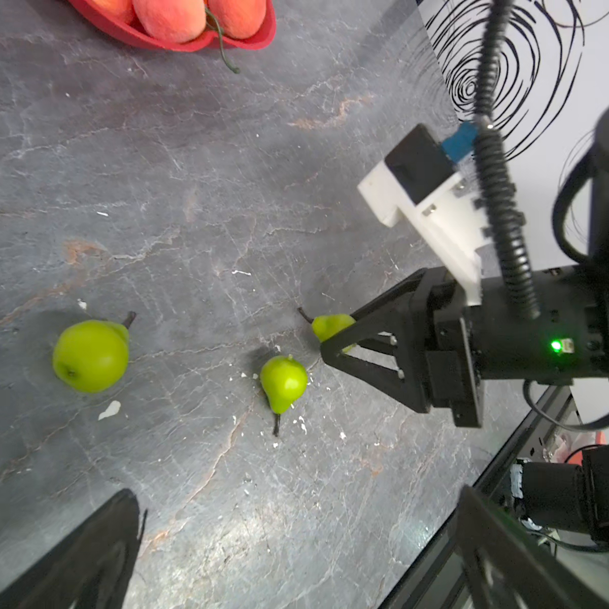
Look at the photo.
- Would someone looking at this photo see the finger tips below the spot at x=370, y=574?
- No
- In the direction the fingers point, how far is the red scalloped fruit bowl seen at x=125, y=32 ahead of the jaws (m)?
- Approximately 0.168 m
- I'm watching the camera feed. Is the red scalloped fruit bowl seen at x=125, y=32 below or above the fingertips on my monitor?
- Above
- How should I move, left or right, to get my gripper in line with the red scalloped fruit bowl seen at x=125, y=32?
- Left
